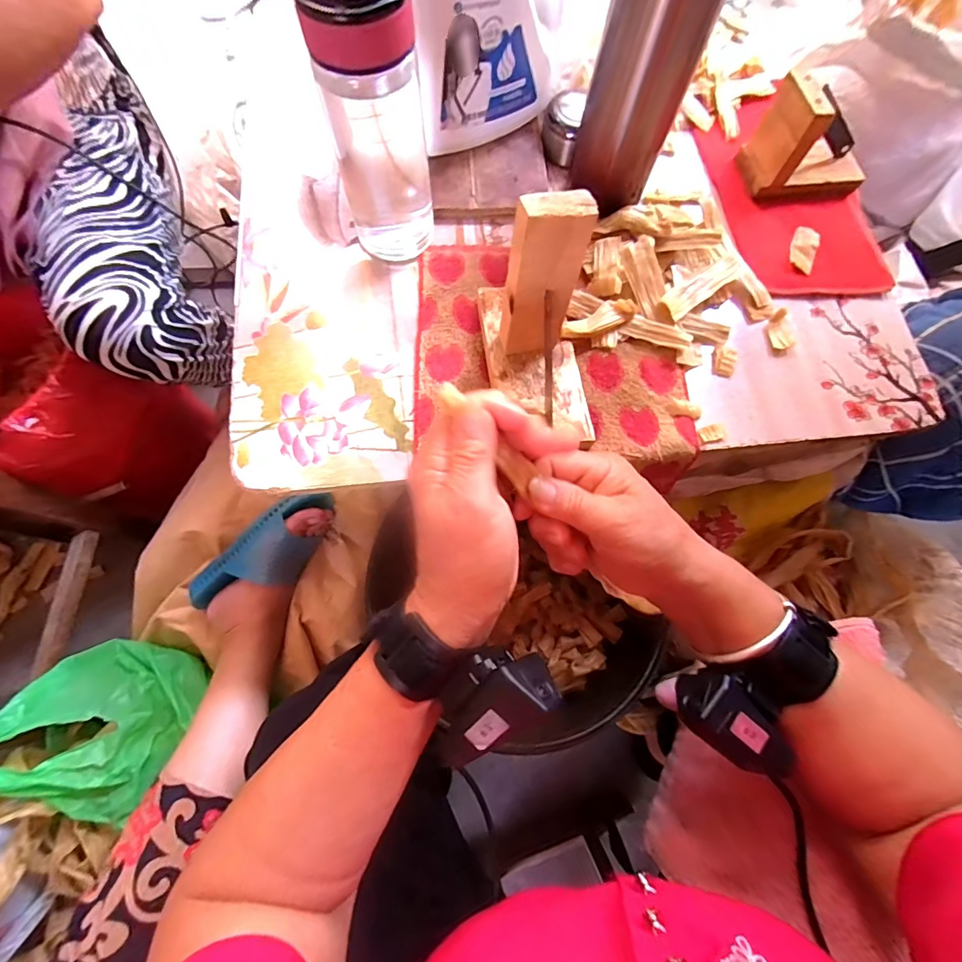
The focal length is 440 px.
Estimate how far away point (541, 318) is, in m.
0.27
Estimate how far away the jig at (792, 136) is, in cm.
41.9
